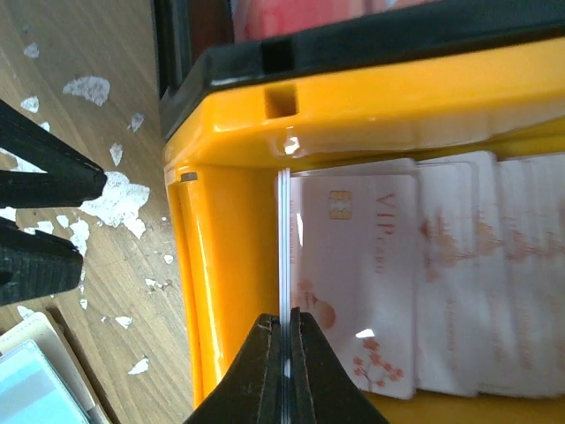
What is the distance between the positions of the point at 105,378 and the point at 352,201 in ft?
0.521

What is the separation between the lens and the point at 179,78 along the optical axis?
0.112m

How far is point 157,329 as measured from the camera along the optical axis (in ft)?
0.565

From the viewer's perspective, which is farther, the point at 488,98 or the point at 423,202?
the point at 423,202

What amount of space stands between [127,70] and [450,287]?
0.569 ft

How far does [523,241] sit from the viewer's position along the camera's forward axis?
121mm

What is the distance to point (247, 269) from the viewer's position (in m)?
0.129

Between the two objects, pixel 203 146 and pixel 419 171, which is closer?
pixel 203 146

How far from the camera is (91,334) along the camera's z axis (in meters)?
0.180

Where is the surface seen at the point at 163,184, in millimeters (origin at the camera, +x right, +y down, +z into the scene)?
(-58, -14, 167)

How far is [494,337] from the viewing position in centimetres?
12.4

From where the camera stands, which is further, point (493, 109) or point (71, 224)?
point (71, 224)

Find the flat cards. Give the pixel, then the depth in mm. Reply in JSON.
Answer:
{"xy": [357, 274], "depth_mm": 133}

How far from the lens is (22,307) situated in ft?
0.618

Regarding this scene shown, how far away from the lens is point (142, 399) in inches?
6.94

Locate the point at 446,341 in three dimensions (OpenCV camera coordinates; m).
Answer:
(0.061, 0.048, 0.128)

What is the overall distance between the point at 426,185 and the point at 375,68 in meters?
0.069
